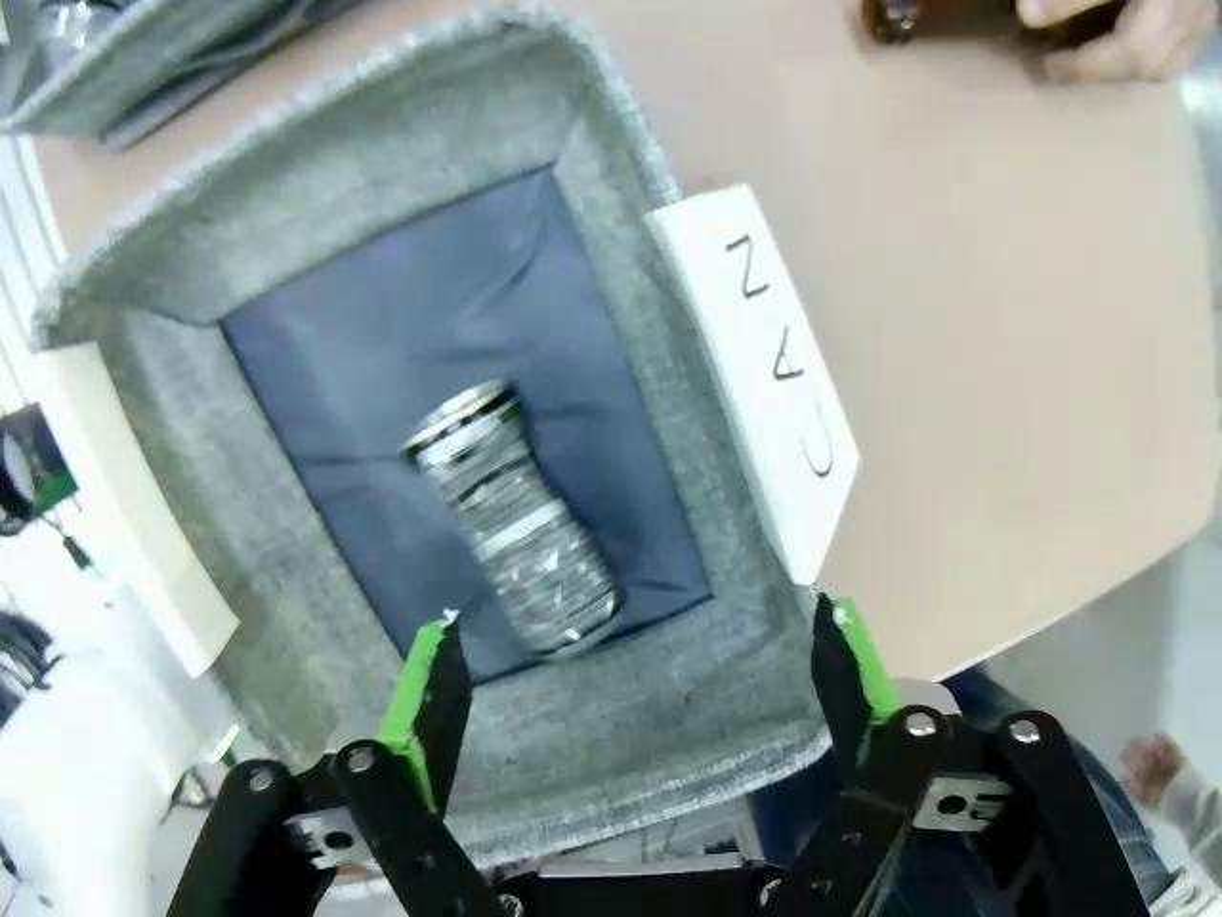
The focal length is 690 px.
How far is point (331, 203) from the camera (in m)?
0.244
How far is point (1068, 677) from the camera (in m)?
1.511
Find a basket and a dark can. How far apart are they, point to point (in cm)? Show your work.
Basket: pixel (631, 155), depth ≈ 18.8 cm
Dark can: pixel (518, 526), depth ≈ 27.1 cm
Difference across the image ≈ 12.1 cm
Depth difference = 27.1 - 18.8 = 8.3 cm
Distance = √(difference across the image² + depth difference²) = √(12.1² + 8.3²) = 14.7 cm
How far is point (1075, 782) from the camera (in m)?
0.076
